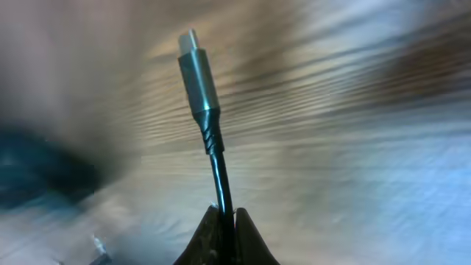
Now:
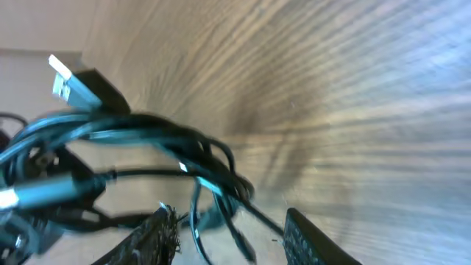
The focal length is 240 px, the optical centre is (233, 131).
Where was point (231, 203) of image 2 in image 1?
moved
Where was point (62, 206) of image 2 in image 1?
moved
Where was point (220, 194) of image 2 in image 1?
moved
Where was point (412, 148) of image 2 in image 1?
out of view
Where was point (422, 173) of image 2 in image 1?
out of view
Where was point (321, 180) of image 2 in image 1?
[347, 58]
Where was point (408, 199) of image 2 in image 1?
out of view
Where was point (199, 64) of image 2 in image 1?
out of view
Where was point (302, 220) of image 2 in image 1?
on the gripper
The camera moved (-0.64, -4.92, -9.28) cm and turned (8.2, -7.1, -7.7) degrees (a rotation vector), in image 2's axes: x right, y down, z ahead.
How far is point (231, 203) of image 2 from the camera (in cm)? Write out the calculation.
Match in image 1: it moved, so can't triangulate
Estimated depth: about 15.5 cm
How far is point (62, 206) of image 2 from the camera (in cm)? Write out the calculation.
Match in image 1: it moved, so can't triangulate
Estimated depth: about 15.9 cm
